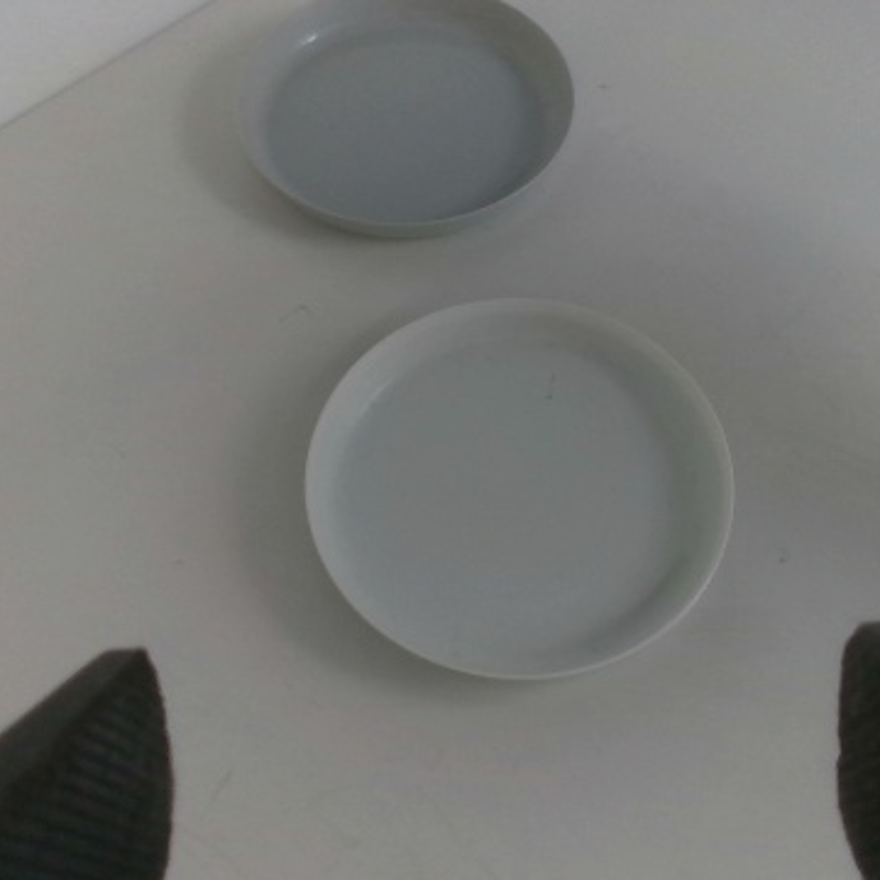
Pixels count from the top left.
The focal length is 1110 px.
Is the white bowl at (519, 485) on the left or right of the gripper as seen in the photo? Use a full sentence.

To center on the white bowl, the arm must translate right.

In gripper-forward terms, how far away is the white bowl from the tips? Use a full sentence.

The gripper's remaining advance to be level with the white bowl is 36.5 centimetres.

